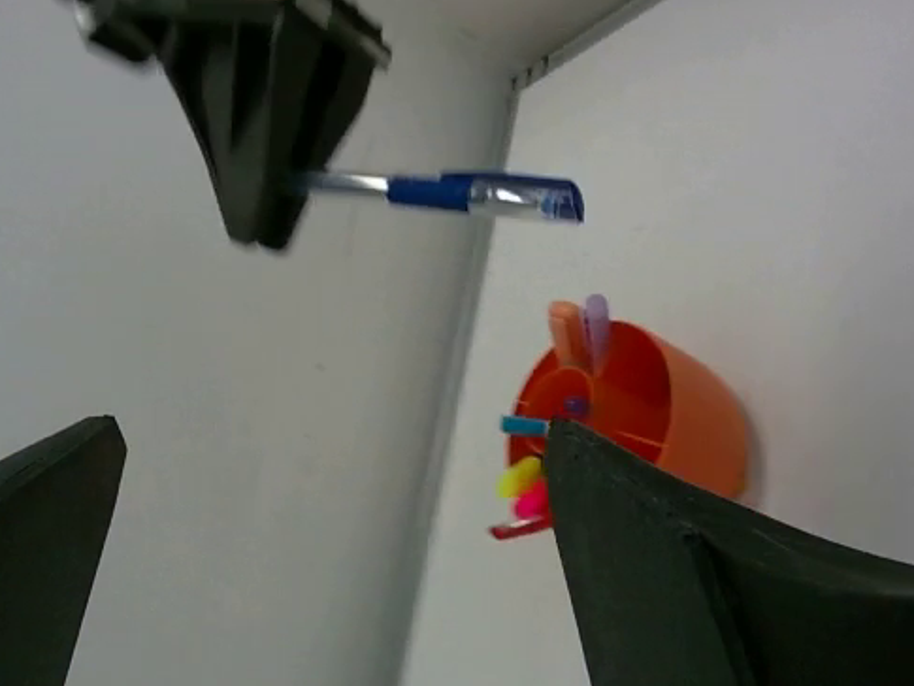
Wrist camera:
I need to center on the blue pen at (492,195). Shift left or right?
Right

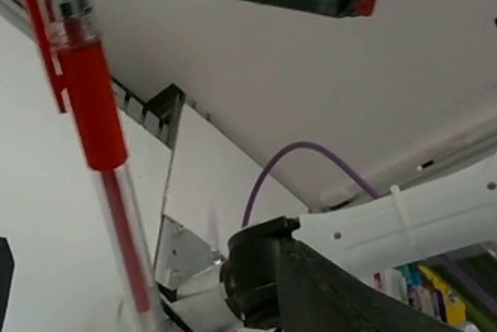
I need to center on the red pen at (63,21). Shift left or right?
Left

